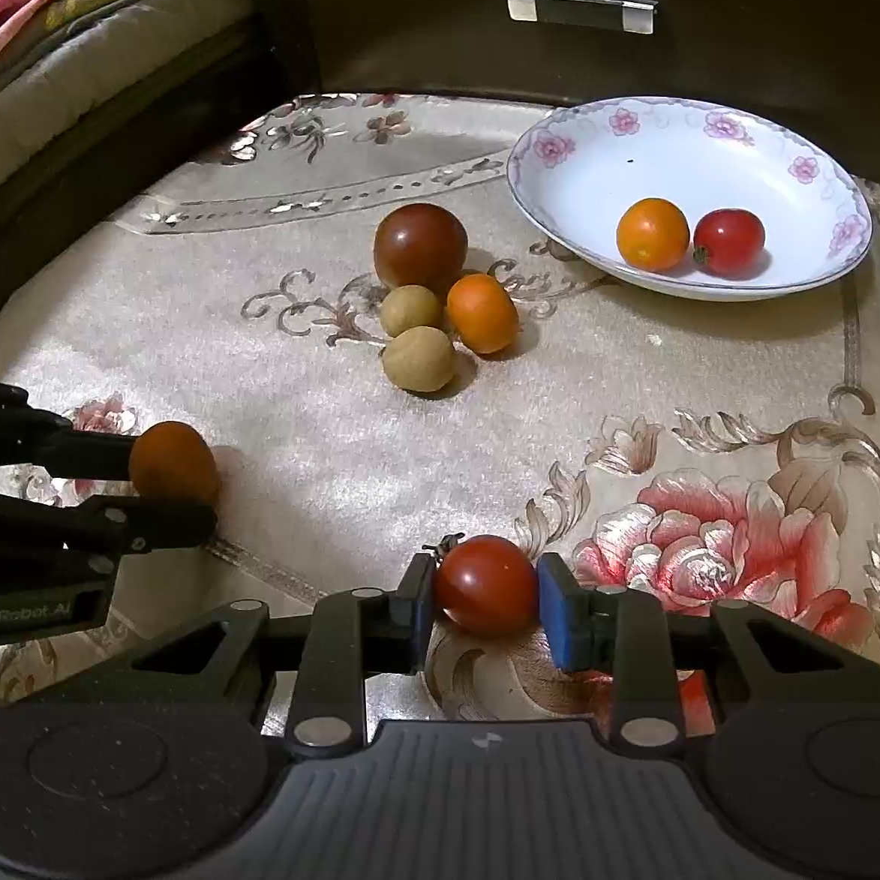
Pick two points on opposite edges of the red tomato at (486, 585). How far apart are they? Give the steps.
True size ≈ 2.6 cm
Endpoints: (486, 535), (486, 636)
Apparent size = 636 − 535 = 101 px
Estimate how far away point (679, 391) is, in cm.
20.5
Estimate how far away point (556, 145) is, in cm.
27.4
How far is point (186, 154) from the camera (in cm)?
34.9
